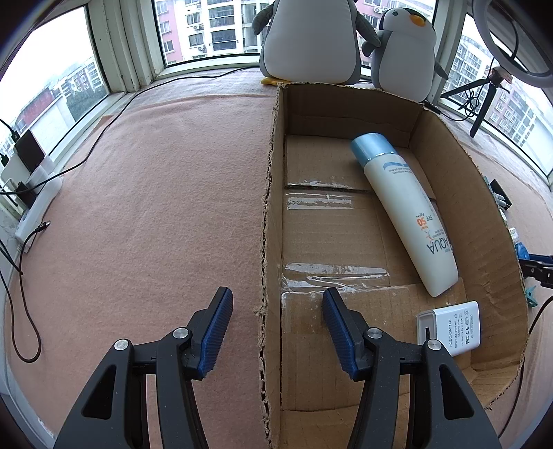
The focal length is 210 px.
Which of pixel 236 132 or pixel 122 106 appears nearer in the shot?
pixel 236 132

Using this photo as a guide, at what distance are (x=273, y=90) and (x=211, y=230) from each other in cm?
27.1

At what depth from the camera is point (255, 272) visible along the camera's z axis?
0.465ft

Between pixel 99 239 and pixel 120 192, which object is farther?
pixel 120 192

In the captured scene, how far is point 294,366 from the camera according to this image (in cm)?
10.7

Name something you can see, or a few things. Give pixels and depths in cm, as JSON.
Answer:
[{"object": "cardboard box", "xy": [449, 145], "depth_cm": 14.2}, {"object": "white adapter", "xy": [449, 327], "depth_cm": 8.9}, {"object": "sunscreen bottle", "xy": [404, 207], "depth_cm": 13.4}]

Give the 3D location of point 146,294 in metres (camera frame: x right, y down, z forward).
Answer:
(-0.096, 0.043, 0.131)

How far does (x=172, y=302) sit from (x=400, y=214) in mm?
173

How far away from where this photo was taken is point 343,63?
25.4 centimetres

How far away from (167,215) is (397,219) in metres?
0.184

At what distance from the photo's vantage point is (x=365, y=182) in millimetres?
174

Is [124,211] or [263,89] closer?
[124,211]

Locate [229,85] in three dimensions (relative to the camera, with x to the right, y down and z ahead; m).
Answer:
(-0.087, -0.270, 0.308)

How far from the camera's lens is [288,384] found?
0.102 meters

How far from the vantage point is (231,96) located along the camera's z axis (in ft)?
0.896

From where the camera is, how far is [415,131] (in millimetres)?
187

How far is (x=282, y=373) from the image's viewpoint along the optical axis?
10.5 cm

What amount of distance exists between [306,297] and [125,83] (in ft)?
1.973
